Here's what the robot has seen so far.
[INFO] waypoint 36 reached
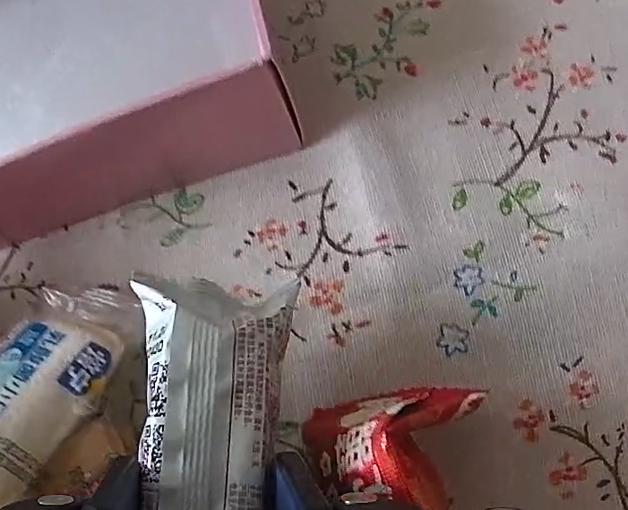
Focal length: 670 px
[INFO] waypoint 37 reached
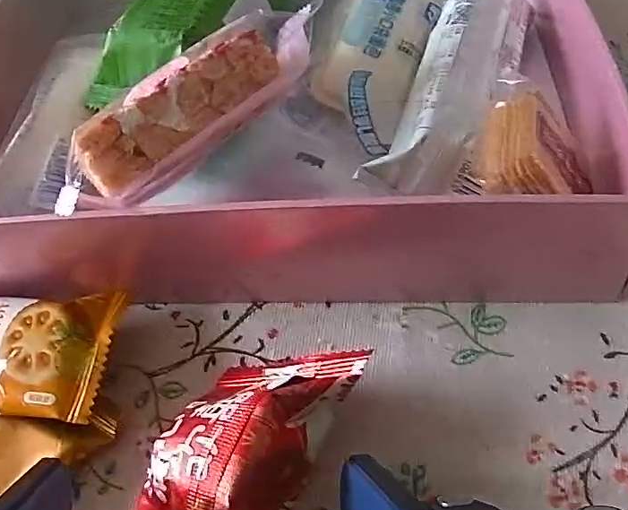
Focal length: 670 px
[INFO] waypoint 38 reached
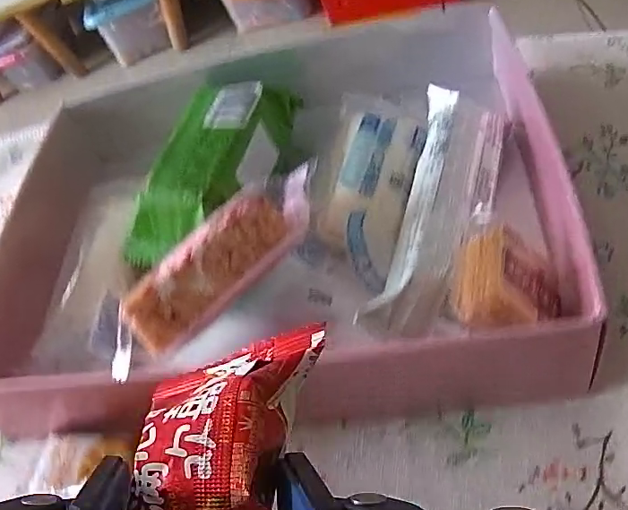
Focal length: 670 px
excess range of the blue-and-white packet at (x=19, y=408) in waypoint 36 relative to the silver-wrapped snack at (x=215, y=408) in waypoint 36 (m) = 0.053
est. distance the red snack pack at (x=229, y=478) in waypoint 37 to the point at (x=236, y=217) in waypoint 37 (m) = 0.077
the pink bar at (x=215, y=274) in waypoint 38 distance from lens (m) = 0.244
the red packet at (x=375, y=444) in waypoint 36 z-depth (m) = 0.146
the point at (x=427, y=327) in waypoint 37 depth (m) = 0.197
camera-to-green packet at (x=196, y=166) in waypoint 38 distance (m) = 0.290
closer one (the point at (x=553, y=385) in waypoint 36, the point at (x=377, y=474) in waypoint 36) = point at (x=377, y=474) in waypoint 36
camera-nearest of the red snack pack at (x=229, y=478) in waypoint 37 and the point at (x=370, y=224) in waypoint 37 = red snack pack at (x=229, y=478) in waypoint 37
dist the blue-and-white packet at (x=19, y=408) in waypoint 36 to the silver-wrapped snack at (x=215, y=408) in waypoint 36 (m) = 0.084
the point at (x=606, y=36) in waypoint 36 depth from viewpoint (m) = 0.217
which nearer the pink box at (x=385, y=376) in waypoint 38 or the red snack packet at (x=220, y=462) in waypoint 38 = red snack packet
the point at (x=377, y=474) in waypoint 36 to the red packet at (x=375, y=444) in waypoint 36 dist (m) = 0.007
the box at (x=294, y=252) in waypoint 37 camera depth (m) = 0.187
